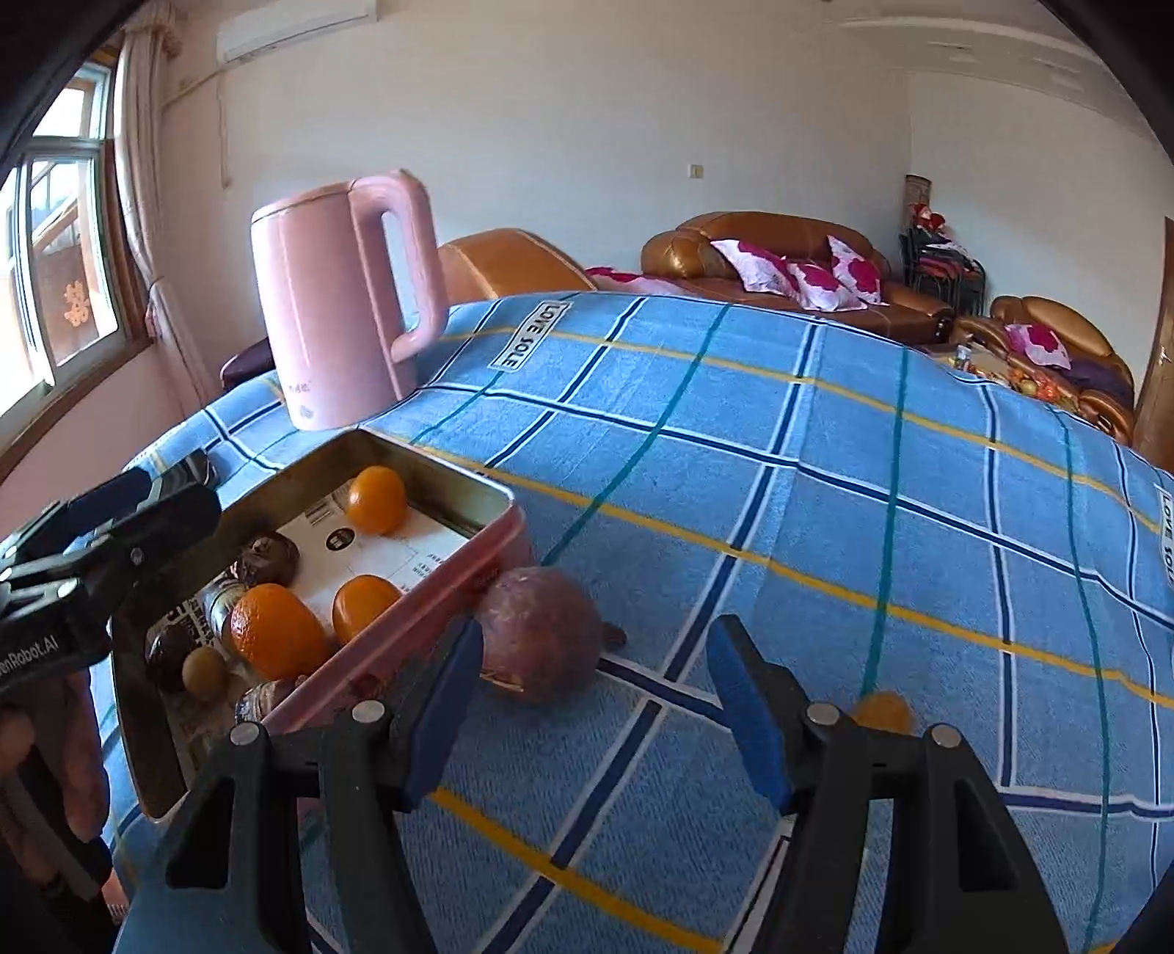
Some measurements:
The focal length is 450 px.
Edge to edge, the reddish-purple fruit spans 4 centimeters.
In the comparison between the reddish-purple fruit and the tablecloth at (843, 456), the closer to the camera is the reddish-purple fruit.
